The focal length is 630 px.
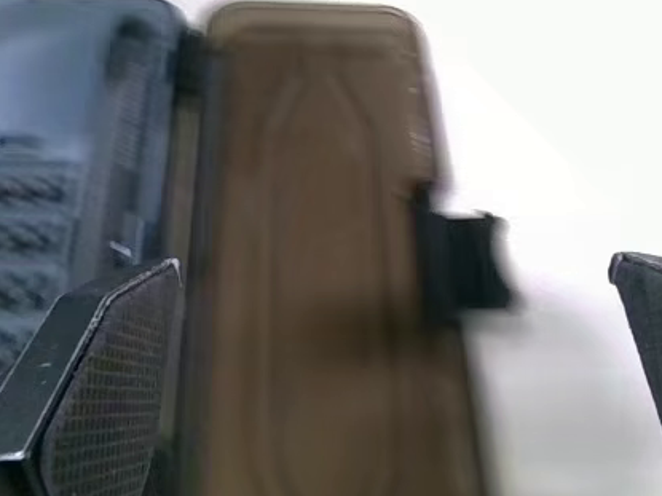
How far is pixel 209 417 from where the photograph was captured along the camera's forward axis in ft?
0.55

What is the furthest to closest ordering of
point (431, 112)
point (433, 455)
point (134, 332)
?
1. point (431, 112)
2. point (433, 455)
3. point (134, 332)

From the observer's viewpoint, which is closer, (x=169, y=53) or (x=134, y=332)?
(x=134, y=332)

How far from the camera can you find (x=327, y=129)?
0.22 metres

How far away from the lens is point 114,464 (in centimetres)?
7.2

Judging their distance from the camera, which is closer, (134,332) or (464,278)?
(134,332)

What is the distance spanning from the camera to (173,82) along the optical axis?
0.22 meters

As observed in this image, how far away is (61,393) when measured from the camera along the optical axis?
0.200ft

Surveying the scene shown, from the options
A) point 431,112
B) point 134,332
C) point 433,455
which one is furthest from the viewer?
point 431,112

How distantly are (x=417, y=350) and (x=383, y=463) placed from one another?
0.109 ft

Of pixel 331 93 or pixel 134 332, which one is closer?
pixel 134 332

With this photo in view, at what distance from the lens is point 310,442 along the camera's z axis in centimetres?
16.8

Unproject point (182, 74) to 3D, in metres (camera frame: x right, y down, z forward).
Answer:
(-0.054, -0.063, 0.225)

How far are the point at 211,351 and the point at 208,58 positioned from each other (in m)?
0.12

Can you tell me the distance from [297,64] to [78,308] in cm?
17.9

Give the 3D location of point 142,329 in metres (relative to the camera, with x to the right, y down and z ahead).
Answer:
(-0.026, 0.011, 0.085)

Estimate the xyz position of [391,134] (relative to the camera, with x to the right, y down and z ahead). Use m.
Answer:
(0.021, -0.040, 0.220)

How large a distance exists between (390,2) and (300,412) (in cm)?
18.2

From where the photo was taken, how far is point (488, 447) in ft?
0.58

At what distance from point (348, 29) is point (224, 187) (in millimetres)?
87

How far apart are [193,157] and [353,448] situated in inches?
4.20

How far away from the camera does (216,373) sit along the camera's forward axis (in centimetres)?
17.3

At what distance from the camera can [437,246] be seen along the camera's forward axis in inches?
7.84
